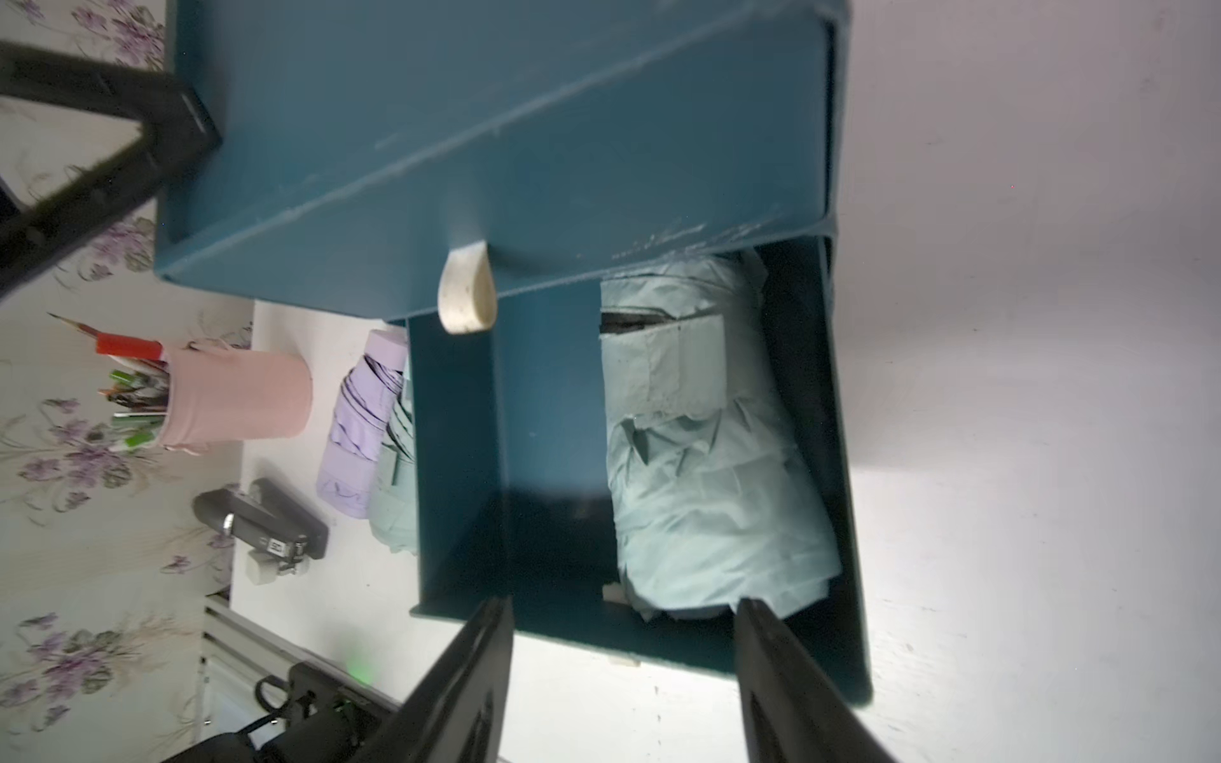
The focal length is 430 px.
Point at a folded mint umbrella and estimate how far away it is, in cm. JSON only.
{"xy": [707, 449], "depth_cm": 14.3}
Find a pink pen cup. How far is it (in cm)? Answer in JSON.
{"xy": [238, 402], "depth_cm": 41.3}
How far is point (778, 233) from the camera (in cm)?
11.5
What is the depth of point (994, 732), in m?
0.204
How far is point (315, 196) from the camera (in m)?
0.087
